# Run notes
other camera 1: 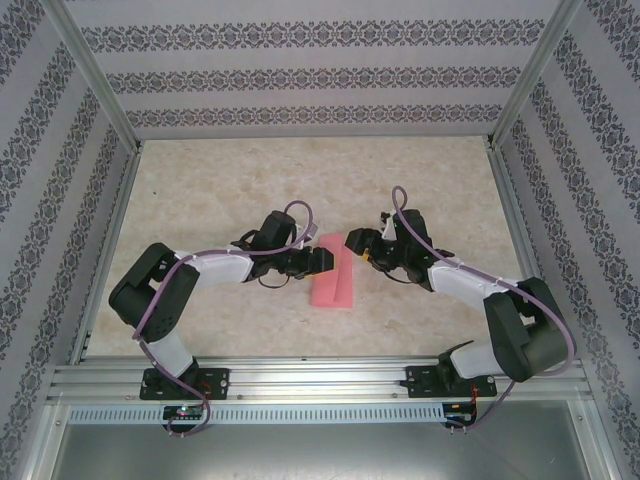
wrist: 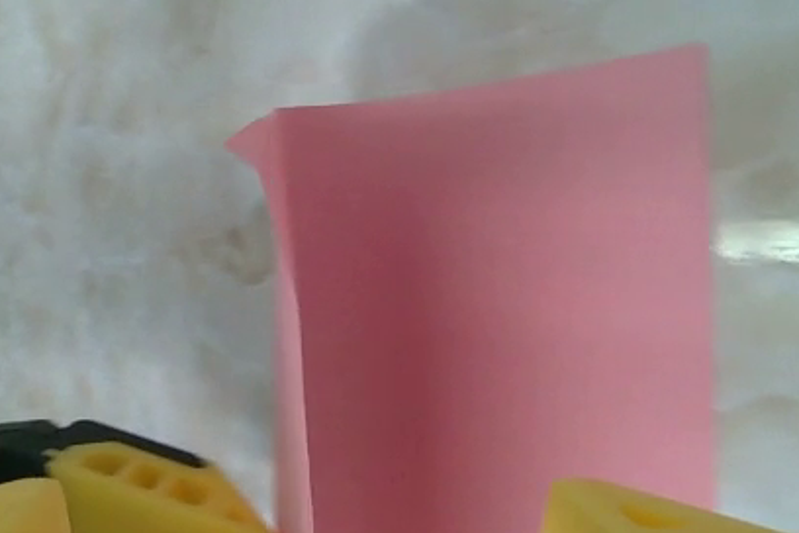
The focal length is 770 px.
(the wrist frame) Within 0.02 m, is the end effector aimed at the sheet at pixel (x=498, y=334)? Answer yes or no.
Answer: no
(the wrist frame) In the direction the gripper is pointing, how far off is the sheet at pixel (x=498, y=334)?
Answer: 0.080 m
